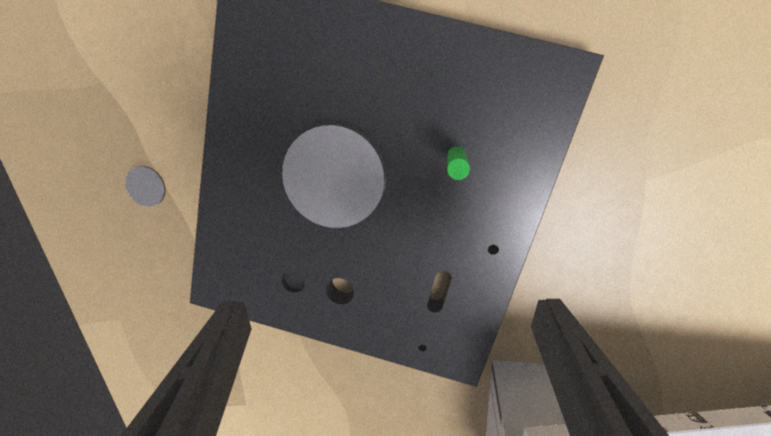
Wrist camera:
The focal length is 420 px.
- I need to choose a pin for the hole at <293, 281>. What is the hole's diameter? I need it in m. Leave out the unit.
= 0.012
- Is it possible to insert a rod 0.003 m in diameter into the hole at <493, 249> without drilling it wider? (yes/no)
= Yes.
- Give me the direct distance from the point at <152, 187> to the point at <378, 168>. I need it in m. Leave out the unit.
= 0.120
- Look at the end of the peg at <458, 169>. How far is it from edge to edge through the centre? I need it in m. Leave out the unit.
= 0.007
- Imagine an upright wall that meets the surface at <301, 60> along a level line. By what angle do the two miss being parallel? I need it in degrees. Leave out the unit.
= 90
